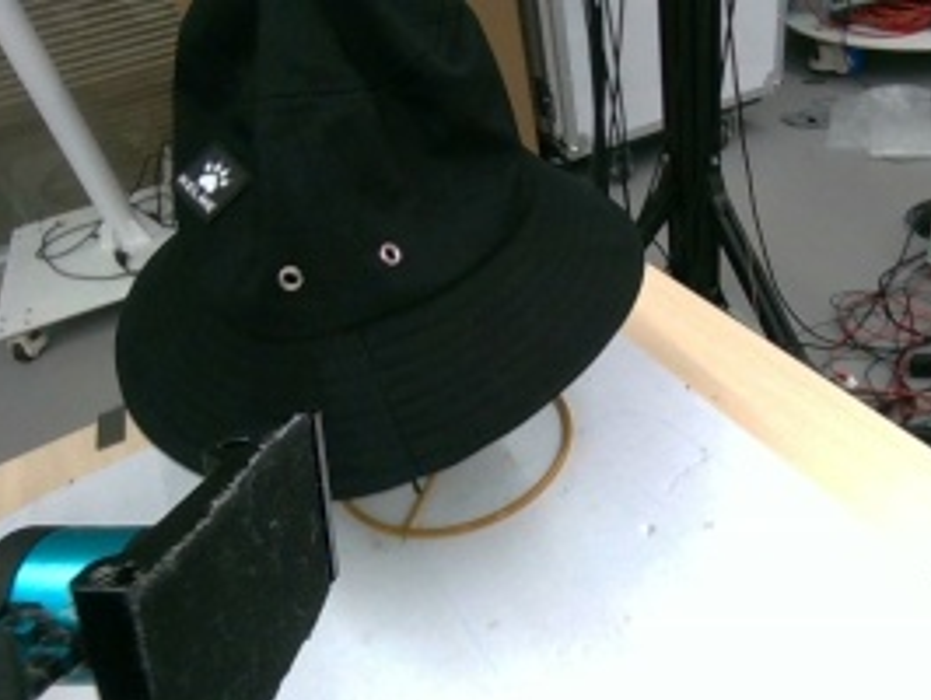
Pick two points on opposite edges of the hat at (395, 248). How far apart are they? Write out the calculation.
Real size ≈ 21.5 cm
Endpoints: (180, 207), (634, 295)
Size in pixels = √((634 − 180)² + (295 − 207)²) = 462 px
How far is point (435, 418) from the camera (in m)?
0.303
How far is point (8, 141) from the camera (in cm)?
218.0
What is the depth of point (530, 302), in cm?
33.5
